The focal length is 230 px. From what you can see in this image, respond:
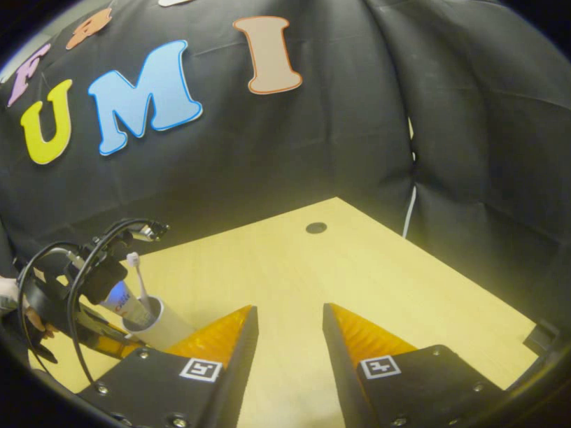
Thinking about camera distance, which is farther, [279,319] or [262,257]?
[262,257]

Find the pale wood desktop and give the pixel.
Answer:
(346, 282)

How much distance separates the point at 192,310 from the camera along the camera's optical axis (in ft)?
1.120

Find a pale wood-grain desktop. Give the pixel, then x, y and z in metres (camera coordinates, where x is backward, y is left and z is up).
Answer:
(290, 282), at (-0.376, -0.008, -0.132)

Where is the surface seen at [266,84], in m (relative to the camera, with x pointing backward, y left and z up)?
(-0.482, 0.044, 0.361)

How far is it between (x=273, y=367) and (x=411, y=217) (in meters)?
0.668

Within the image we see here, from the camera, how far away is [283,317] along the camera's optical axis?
30.3cm

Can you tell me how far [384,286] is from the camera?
12.62 inches

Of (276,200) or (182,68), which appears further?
(276,200)

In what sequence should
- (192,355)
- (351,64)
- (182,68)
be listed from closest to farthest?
(192,355) → (182,68) → (351,64)

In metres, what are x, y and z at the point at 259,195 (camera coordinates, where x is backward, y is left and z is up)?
(-0.613, 0.068, 0.057)

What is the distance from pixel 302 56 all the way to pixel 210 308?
0.682 metres

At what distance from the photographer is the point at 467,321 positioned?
8.07 inches

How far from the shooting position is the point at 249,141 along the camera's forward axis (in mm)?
544

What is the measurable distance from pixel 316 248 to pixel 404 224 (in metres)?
0.429

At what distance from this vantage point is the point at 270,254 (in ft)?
1.548

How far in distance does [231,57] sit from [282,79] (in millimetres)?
142

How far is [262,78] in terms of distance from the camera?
0.471 m

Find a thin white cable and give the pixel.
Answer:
[410, 209]

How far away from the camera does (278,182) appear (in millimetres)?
613
